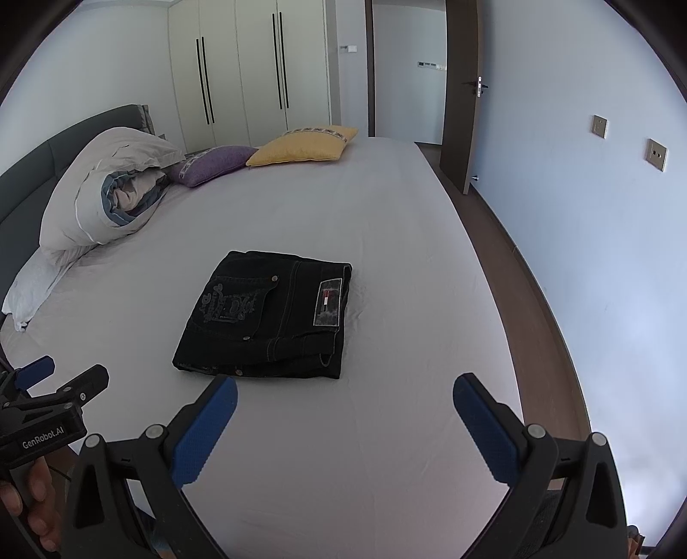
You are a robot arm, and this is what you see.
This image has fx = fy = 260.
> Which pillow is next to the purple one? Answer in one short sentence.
The yellow pillow is next to the purple one.
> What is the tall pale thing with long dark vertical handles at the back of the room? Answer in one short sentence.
It is a wardrobe.
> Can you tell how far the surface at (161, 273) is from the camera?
53.2 cm
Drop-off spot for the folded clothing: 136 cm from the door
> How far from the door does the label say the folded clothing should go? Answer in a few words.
136 cm
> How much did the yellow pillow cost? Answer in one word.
Unknown
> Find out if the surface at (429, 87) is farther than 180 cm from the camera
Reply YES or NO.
YES
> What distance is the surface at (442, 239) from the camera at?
57.0 cm
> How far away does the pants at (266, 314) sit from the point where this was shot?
38.7 cm
